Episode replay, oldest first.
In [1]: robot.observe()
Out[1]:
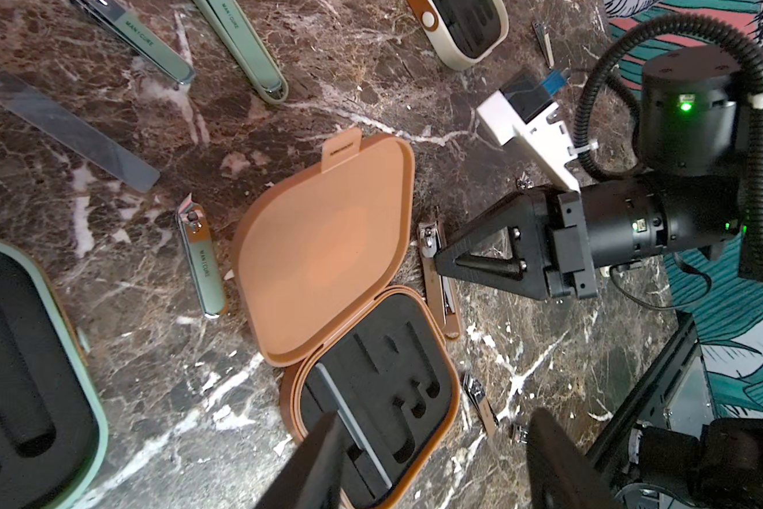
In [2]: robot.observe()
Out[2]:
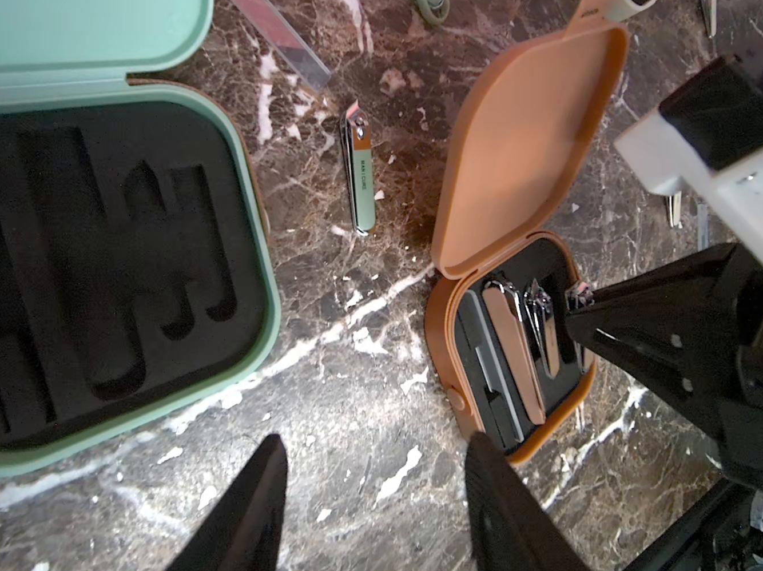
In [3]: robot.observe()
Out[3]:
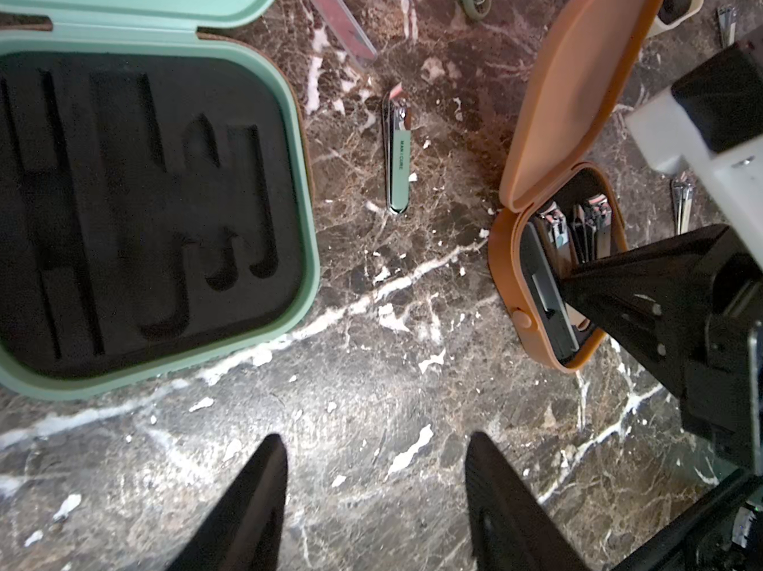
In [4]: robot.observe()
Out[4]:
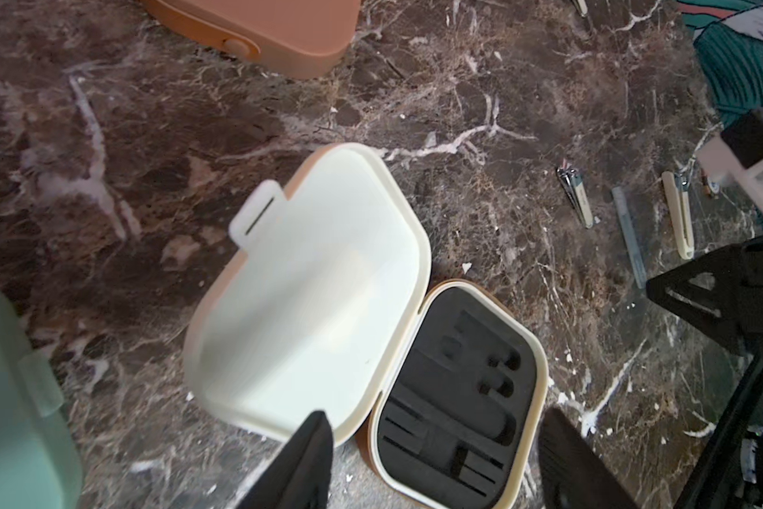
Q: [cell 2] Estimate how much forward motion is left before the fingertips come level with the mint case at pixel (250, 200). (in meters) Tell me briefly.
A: 0.079m.
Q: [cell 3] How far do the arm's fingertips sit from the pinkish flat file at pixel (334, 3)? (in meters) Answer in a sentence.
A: The fingertips are 0.180m from the pinkish flat file at pixel (334, 3).
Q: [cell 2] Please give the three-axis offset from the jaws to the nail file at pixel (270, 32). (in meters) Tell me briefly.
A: 0.047m left, 0.086m up and 0.135m forward, relative to the hand.
